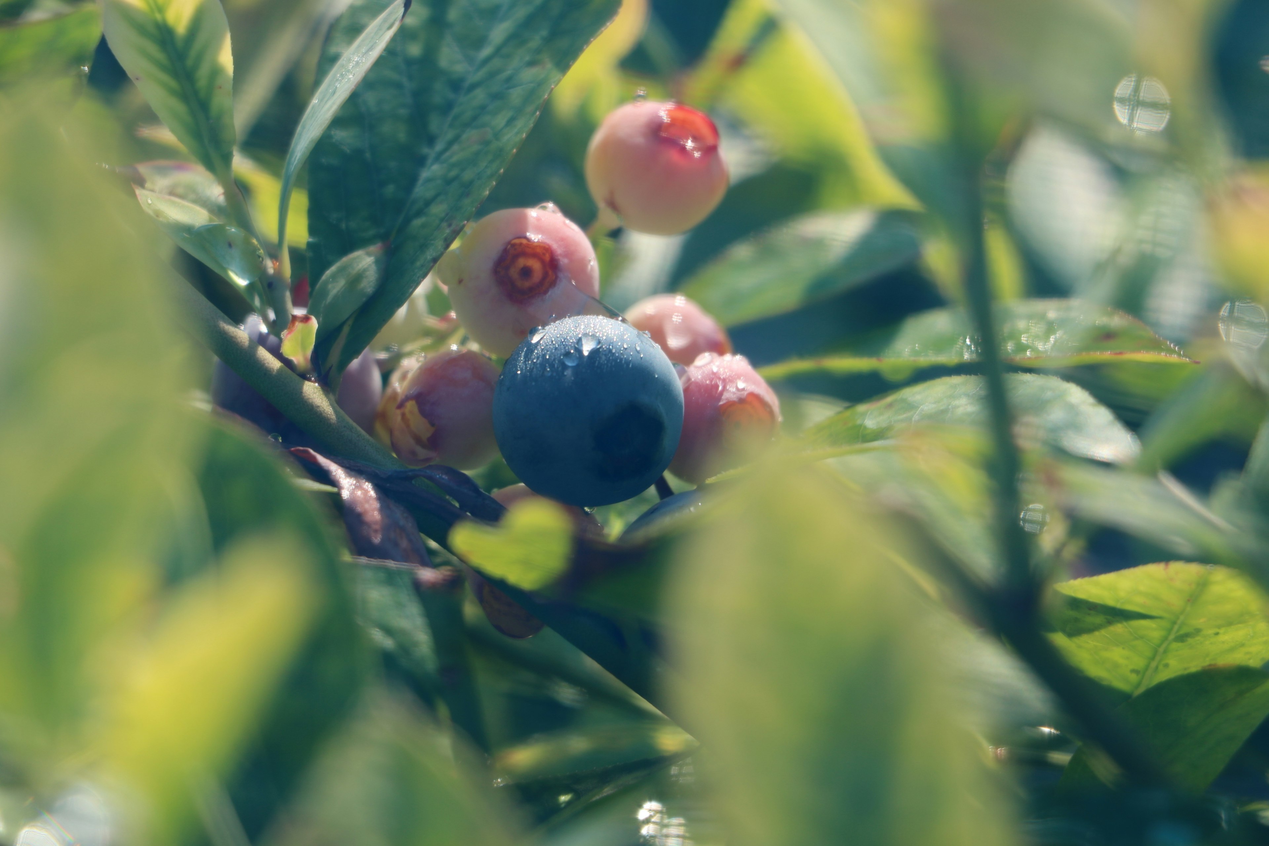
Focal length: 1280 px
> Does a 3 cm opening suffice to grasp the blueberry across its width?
yep
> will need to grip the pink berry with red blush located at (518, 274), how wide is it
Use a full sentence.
The breadth of the pink berry with red blush located at (518, 274) is about 1.3 cm.
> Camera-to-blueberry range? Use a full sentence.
The blueberry has a depth from the camera of 9.6 cm.
